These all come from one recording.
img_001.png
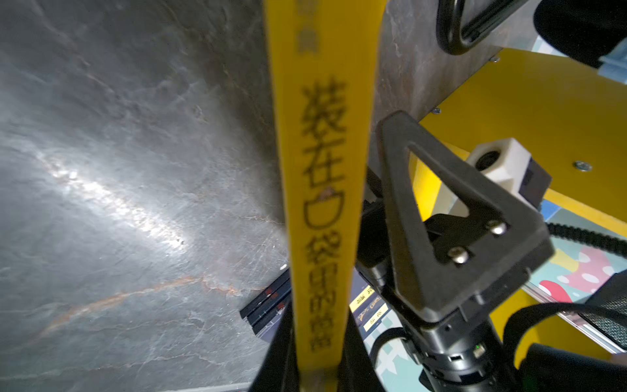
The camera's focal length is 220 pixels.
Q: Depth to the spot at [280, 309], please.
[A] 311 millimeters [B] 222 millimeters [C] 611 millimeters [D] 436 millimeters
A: [B]
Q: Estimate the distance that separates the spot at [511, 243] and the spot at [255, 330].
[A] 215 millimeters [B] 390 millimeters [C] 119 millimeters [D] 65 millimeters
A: [A]
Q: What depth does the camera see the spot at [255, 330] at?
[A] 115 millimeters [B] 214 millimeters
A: [B]
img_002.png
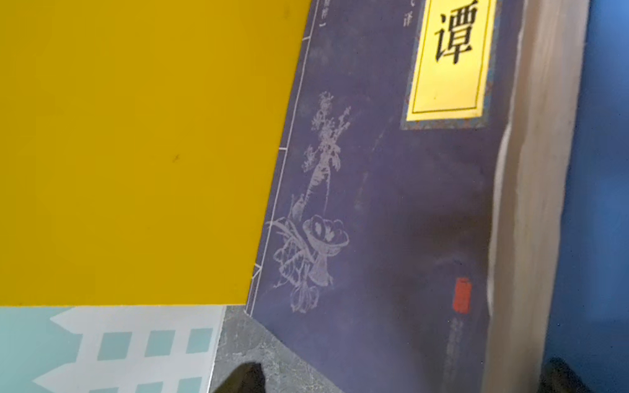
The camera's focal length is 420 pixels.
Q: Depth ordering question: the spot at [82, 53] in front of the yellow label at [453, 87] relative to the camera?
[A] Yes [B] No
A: [B]
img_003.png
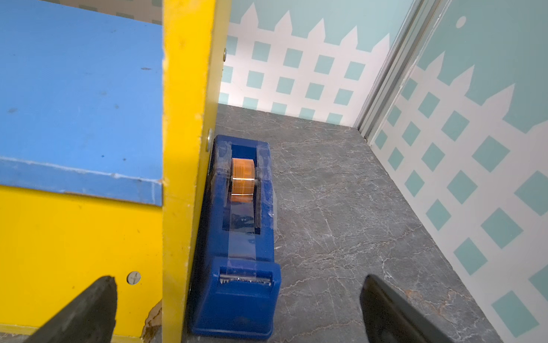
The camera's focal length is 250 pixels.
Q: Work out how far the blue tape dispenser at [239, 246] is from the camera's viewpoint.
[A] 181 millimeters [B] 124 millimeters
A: [A]
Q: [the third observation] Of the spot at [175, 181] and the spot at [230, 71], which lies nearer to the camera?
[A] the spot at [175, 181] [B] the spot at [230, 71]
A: [A]
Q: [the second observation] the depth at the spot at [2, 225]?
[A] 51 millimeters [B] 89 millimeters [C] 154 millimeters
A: [C]
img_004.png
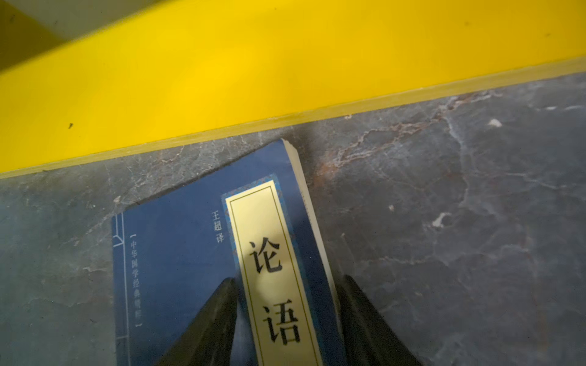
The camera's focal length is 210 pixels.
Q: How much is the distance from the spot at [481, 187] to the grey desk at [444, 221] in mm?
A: 20 millimeters
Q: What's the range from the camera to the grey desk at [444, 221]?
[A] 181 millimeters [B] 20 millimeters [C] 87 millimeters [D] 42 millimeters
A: [C]
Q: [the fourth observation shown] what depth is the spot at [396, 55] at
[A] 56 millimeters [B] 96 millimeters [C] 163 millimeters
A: [B]
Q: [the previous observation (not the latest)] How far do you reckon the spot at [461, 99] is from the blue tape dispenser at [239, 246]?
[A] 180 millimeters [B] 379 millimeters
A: [B]
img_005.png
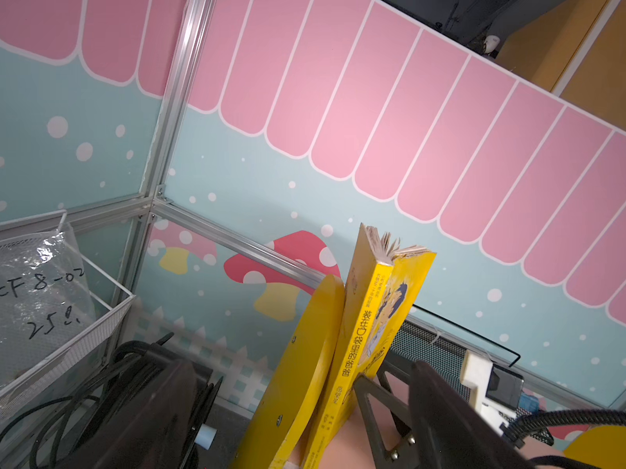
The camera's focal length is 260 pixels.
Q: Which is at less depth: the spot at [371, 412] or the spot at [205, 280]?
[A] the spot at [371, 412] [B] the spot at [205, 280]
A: [A]
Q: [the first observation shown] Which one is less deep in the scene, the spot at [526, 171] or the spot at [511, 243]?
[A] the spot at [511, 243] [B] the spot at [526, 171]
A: [A]
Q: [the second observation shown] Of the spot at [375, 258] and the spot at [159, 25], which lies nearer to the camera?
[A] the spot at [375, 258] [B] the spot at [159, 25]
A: [A]
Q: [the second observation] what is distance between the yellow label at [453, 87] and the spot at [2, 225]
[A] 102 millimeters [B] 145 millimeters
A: [B]
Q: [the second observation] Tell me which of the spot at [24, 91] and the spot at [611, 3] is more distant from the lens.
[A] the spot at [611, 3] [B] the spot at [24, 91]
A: [B]
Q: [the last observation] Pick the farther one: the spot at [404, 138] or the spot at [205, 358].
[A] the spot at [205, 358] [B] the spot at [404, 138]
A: [A]
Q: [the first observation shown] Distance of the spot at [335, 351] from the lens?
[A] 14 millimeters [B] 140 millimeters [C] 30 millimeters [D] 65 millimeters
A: [D]
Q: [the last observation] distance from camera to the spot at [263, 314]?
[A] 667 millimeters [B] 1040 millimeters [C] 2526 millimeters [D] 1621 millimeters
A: [A]
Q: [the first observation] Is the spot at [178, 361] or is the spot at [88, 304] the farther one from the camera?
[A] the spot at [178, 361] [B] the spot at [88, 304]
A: [A]
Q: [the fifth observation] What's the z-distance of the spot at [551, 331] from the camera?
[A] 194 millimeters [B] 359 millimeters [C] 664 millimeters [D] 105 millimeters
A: [C]
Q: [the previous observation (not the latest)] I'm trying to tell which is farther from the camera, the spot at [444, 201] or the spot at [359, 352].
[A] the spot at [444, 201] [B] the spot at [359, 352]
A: [A]
